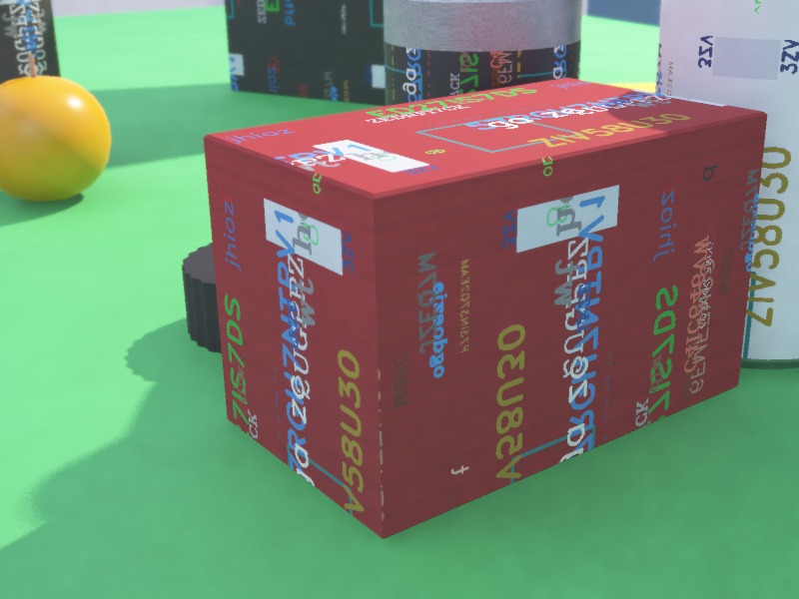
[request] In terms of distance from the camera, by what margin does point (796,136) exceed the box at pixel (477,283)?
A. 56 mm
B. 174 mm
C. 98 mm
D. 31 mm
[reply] A
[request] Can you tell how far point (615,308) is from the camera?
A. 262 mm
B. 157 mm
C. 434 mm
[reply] A
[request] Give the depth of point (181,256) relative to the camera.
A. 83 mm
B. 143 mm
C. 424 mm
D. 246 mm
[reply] C
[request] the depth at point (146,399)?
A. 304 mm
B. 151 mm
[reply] A
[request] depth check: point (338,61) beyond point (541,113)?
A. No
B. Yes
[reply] B
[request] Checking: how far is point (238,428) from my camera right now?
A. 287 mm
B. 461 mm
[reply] A
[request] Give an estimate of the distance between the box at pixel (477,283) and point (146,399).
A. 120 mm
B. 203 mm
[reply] A
